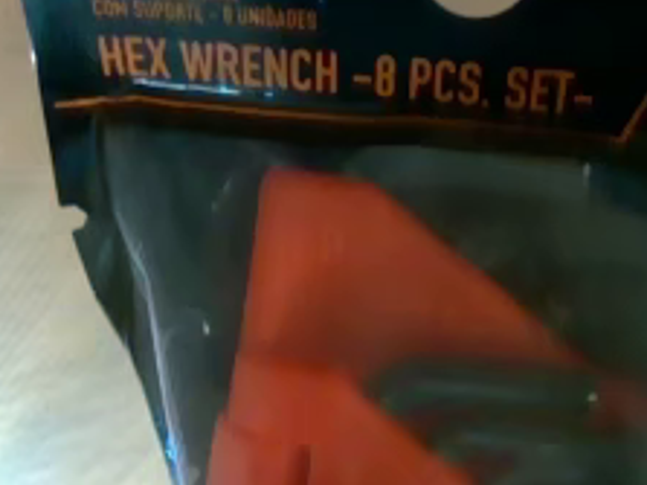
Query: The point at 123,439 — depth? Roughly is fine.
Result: 221 mm.
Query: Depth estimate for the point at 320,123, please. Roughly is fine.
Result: 79 mm.
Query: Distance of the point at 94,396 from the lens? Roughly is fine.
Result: 217 mm.
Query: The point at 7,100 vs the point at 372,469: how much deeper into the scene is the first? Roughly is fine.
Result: 125 mm.
